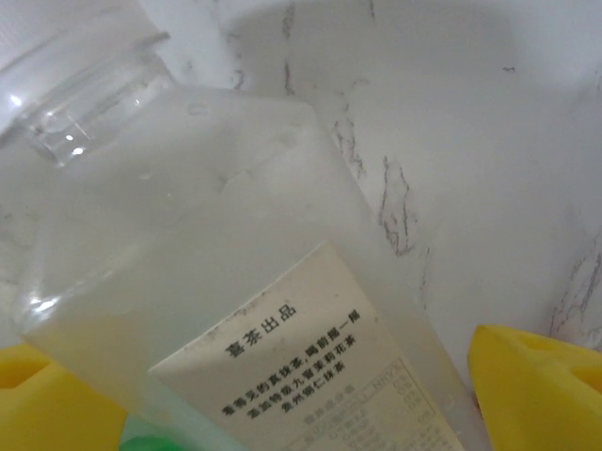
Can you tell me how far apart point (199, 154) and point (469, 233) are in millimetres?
105

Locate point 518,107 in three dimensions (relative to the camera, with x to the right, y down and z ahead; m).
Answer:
(0.076, -0.040, 0.126)

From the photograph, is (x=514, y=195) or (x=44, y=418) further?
(x=514, y=195)

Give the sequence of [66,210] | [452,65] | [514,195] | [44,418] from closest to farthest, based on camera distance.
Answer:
1. [44,418]
2. [66,210]
3. [452,65]
4. [514,195]

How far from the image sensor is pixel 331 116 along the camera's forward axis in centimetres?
10.7

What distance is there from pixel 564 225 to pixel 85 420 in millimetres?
182

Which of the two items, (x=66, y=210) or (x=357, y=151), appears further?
(x=357, y=151)

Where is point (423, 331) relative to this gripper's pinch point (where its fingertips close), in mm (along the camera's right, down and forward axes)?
(50, 14, 56)

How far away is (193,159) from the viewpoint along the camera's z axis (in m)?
0.092

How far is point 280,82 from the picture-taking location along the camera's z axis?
99mm

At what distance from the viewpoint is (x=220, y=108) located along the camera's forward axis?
95 mm

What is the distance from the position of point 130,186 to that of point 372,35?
76 millimetres

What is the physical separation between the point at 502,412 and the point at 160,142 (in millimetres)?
100

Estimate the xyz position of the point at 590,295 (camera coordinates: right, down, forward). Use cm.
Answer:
(14.6, 3.6, 18.3)

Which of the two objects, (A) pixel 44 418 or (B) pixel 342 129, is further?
(B) pixel 342 129

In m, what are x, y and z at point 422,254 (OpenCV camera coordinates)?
(0.046, 0.011, 0.137)

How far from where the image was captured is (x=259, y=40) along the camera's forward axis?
9.3 centimetres

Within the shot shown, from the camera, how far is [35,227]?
0.305ft

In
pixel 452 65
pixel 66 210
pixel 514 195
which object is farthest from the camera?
pixel 514 195

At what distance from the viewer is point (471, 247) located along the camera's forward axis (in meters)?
0.144

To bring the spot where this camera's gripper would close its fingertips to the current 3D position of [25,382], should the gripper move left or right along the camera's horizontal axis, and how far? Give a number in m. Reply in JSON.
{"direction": "left", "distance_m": 0.048}

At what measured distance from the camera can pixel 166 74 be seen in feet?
0.294

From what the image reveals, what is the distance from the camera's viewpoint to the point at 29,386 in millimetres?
62

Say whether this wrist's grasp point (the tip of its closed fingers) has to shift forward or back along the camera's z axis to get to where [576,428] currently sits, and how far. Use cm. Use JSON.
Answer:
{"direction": "back", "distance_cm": 3.7}

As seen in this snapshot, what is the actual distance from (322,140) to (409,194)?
0.126 ft

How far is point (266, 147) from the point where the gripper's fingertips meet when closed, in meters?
0.052
